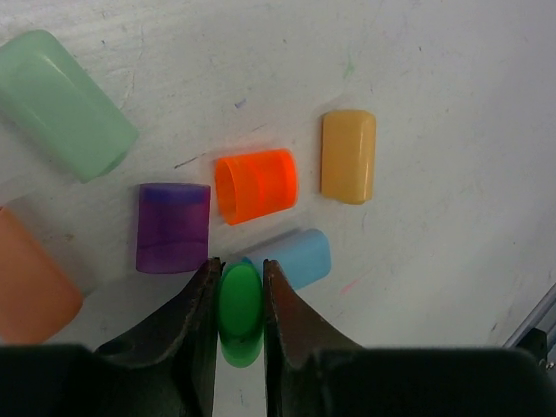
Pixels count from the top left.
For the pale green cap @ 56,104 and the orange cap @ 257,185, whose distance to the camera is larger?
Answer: orange cap
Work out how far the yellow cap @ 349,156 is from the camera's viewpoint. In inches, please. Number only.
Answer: 6.9
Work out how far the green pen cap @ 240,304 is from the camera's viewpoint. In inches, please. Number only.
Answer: 5.1
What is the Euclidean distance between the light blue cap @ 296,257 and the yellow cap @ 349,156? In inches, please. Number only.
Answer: 2.0
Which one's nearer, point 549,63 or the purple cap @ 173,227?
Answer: purple cap @ 173,227
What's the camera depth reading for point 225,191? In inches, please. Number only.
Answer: 6.0
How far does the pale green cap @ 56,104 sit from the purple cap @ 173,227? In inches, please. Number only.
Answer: 2.1
